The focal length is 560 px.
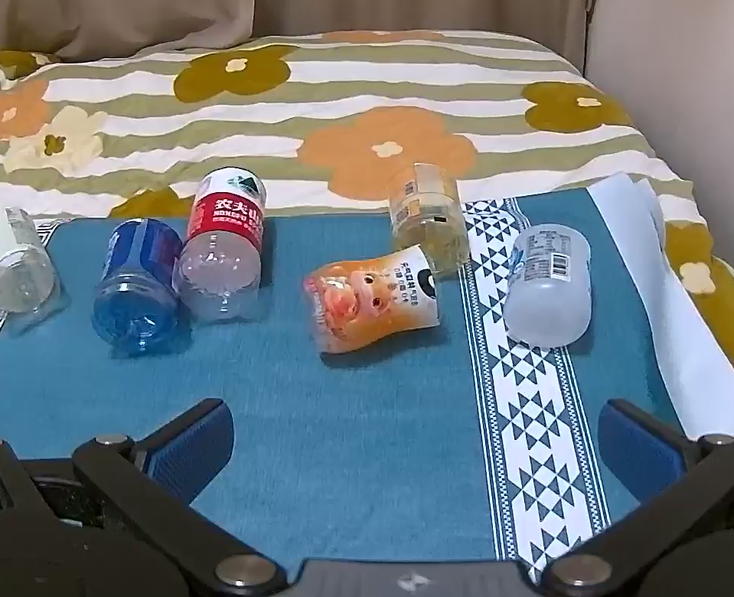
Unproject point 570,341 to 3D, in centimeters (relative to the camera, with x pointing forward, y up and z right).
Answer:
(37.3, -3.0, 13.9)

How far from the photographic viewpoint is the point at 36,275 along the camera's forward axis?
0.41 m

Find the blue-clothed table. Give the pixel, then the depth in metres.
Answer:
[373, 435], 0.348 metres

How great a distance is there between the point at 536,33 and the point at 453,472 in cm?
141.8

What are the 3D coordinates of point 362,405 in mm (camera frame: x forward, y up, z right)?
(364, -69, -3)

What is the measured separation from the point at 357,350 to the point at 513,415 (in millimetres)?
115

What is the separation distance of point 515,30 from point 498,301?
1.27 m

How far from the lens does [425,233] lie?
40.9cm

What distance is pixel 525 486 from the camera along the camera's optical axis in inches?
12.44

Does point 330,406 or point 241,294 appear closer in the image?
point 330,406

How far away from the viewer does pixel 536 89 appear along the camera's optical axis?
3.459ft

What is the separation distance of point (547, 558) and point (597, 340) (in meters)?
0.17

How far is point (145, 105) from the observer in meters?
1.08

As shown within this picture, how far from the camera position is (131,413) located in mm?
362

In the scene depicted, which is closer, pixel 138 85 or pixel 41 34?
pixel 138 85

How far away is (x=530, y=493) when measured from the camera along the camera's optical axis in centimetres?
31.2

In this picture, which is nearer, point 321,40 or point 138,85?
point 138,85

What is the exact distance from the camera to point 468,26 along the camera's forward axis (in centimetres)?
140.5
